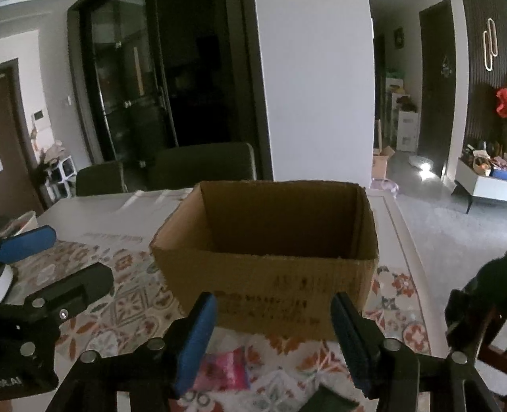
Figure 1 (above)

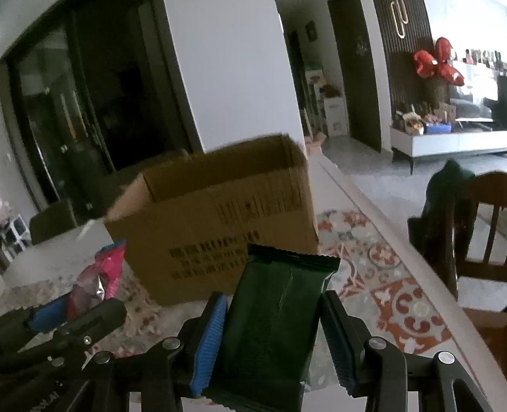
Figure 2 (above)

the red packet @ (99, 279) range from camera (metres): 0.13
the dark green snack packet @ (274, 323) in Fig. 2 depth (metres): 0.10
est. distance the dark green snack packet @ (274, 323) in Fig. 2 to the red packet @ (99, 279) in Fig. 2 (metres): 0.11
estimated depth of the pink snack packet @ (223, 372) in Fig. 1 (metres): 0.23
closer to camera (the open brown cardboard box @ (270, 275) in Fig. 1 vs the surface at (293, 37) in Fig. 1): open brown cardboard box @ (270, 275) in Fig. 1
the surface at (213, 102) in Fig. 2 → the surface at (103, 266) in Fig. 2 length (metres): 1.30
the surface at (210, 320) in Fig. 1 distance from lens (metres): 0.10
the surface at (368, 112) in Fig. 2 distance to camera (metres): 2.53
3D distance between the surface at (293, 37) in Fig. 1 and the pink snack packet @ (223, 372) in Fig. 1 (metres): 1.36
